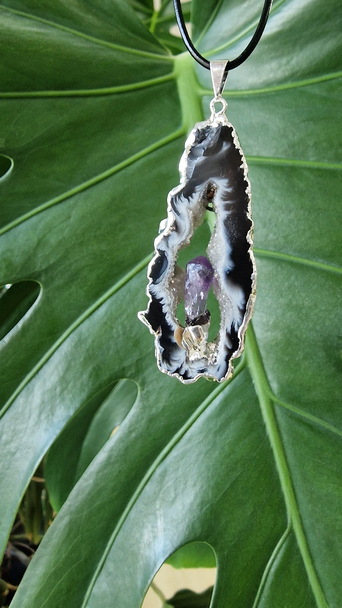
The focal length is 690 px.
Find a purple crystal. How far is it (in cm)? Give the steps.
Position in the image: (197, 286)
Opposite edges: (192, 320), (202, 255)
Size in the image = √((202 − 192)² + (320 − 255)²) = 66 px
Physical size ≈ 1.3 cm
Distance from the camera = focal length × physical size ÷ size in the image = 690 × 1.3 ÷ 66 = 13.6 cm
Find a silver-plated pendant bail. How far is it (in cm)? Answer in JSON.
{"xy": [219, 76], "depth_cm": 14.4}
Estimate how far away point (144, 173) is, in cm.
16.6
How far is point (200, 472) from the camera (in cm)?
15.5
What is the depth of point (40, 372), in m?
0.16
